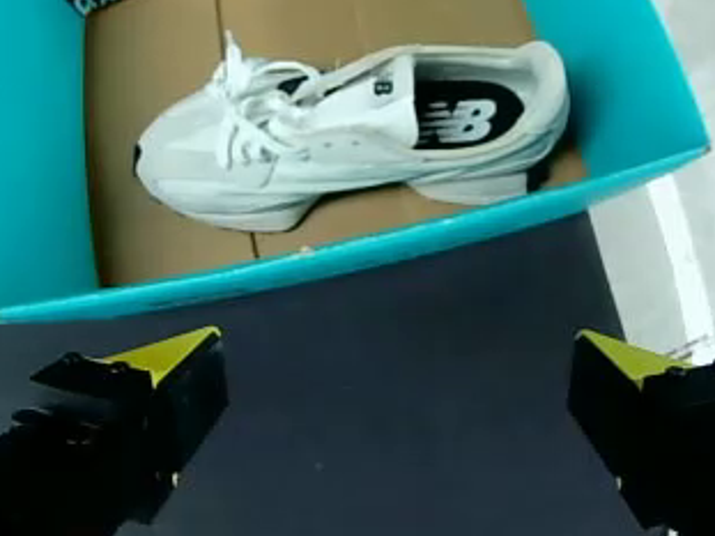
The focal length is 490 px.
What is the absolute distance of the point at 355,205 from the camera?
1.127 ft

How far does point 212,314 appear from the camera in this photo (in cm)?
35.7

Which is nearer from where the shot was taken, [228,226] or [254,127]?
[254,127]

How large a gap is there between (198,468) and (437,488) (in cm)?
18.4

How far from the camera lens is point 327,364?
35.0 cm

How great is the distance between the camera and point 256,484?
0.35 meters

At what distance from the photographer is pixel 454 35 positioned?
34.5 cm

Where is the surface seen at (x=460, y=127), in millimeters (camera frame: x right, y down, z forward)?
(67, -90, 300)

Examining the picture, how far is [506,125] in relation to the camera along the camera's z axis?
29.4cm

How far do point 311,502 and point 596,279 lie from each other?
0.902ft

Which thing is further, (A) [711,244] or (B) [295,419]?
(A) [711,244]

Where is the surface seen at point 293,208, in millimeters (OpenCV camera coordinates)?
(-43, -39, 318)

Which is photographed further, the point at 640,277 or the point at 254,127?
the point at 640,277

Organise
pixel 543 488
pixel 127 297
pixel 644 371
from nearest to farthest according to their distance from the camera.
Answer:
pixel 644 371
pixel 127 297
pixel 543 488

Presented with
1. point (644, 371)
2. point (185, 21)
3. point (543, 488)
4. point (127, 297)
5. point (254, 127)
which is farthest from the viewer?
point (185, 21)

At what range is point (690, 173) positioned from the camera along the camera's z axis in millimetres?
1066

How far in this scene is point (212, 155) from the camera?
0.943ft

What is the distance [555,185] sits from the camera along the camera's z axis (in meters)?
0.33

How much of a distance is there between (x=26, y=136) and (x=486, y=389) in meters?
0.38

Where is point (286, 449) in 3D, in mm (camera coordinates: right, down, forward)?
(-55, 139, 351)

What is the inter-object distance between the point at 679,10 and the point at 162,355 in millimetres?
1590

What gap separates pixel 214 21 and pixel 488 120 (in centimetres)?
24.3

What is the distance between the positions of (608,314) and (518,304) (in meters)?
0.07
